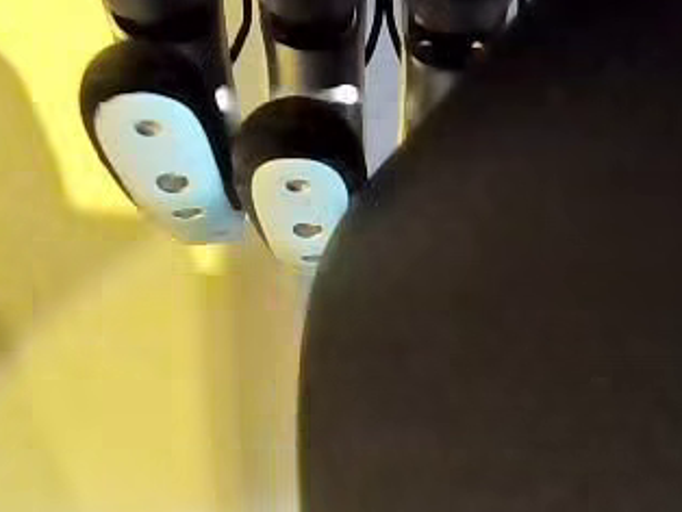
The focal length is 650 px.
Prompt: Guess how far point [394, 176] is from the lens.
a: 8.6 cm
b: 18.5 cm
Response: a: 8.6 cm

Prompt: Which has the lower depth value, point [331, 354] or point [179, 211]?
a: point [179, 211]
b: point [331, 354]
Response: b: point [331, 354]

Prompt: how far apart point [51, 98] and point [415, 280]
a: 14.1 cm
b: 22.2 cm
c: 9.0 cm
Response: a: 14.1 cm

Prompt: Out of point [51, 98] and point [415, 280], which is closer in?
a: point [415, 280]
b: point [51, 98]
Response: a: point [415, 280]

Prompt: What's the distance to point [659, 11] from the camera position?
a: 3.0 cm
b: 10.2 cm
c: 5.6 cm
d: 1.6 cm
Response: c: 5.6 cm

Prompt: What's the spatial distance between point [394, 176] and point [539, 135]?
a: 2.6 cm
b: 5.6 cm
c: 1.2 cm
Response: a: 2.6 cm

Prompt: What is the depth value of point [539, 135]?
a: 6.3 cm
b: 3.8 cm
Response: a: 6.3 cm

